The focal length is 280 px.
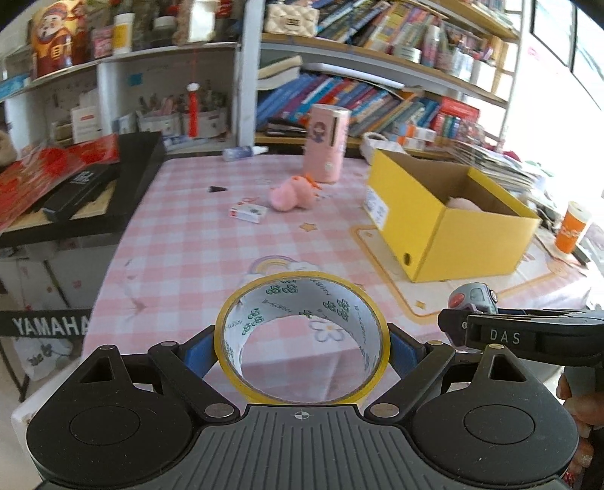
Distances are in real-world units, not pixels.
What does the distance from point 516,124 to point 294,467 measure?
1830 millimetres

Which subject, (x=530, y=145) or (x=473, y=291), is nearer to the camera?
(x=473, y=291)

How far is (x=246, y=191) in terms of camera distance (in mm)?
523

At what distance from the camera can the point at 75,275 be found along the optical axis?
33.18 inches

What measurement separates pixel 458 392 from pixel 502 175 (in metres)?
0.909

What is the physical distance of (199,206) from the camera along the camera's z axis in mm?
465

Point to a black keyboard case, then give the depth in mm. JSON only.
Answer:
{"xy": [76, 196], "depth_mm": 378}

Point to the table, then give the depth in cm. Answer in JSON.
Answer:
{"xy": [189, 241], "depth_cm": 38.5}

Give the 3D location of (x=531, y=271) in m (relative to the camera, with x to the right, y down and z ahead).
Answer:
(0.462, 0.020, 0.436)

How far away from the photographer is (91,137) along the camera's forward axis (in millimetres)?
603

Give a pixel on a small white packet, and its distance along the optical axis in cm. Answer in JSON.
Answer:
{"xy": [247, 213], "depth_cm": 43.2}

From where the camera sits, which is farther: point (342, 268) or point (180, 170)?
point (180, 170)

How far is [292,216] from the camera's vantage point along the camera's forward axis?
46.7 cm

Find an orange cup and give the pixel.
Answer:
(574, 232)

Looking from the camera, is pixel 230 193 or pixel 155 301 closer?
pixel 155 301

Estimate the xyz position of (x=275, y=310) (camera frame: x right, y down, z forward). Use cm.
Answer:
(-1.6, 2.8, 16.2)

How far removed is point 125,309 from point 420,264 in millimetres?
366

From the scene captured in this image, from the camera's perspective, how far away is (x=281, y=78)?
0.634 m

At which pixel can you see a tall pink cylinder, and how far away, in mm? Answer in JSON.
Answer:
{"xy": [327, 145], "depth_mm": 540}

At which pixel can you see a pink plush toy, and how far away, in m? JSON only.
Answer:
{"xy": [291, 194], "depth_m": 0.457}

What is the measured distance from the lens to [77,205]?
388 mm

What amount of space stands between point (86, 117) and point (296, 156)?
25.83 inches

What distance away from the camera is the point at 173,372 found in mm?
74
